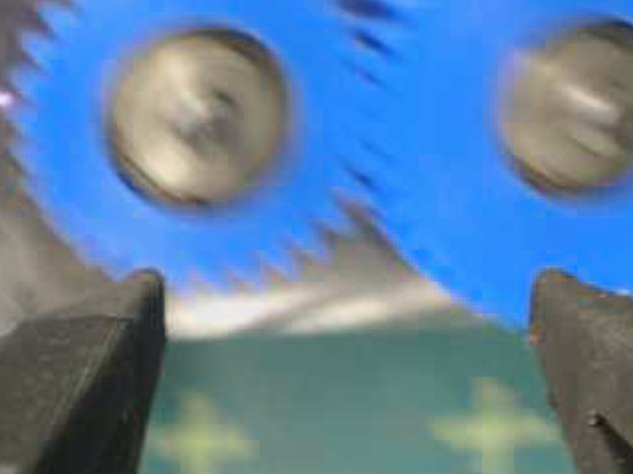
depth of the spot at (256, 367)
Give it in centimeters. The depth is 30.5 cm.
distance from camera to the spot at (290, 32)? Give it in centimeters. Estimated at 22.3 cm.
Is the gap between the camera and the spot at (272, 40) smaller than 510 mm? Yes
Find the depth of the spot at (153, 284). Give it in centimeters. I'd say 14.5 cm.
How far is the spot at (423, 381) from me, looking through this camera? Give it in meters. The spot at (423, 381) sits about 0.312 m away.
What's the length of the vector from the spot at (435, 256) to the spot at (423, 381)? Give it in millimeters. The distance is about 81 mm.
